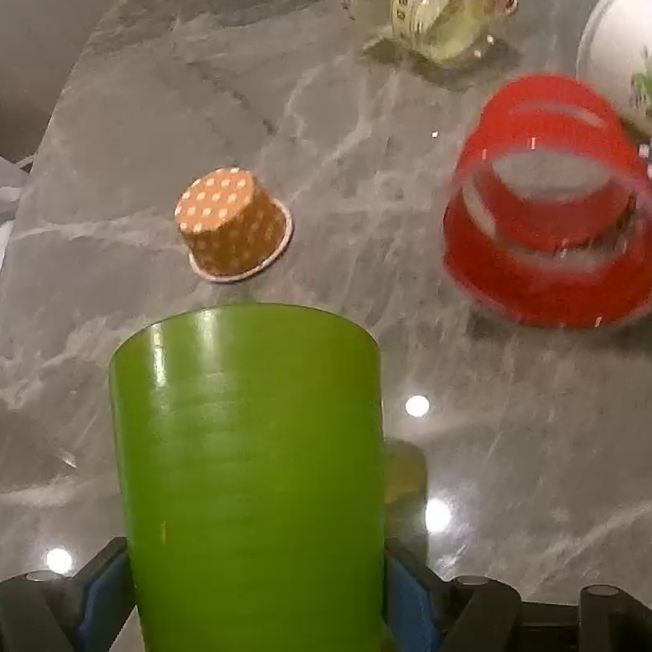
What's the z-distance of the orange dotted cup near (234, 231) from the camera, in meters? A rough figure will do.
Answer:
0.23 m
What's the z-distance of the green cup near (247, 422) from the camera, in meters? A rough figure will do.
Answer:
0.11 m
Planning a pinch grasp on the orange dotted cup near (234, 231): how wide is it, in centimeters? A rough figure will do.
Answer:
4 cm
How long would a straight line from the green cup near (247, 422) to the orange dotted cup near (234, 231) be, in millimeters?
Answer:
142 mm
